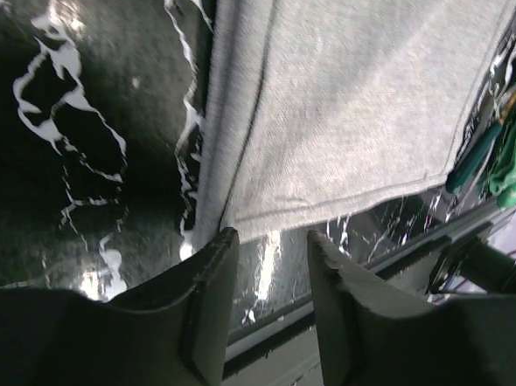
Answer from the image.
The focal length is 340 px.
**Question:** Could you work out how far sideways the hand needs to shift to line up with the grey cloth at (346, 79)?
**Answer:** right by 3.6 centimeters

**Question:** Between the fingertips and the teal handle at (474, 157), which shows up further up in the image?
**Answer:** the teal handle at (474, 157)

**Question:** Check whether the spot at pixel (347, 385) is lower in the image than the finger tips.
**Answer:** yes

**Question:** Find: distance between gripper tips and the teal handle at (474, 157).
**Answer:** 27.9 centimeters

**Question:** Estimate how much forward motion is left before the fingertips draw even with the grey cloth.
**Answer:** 6.8 centimeters

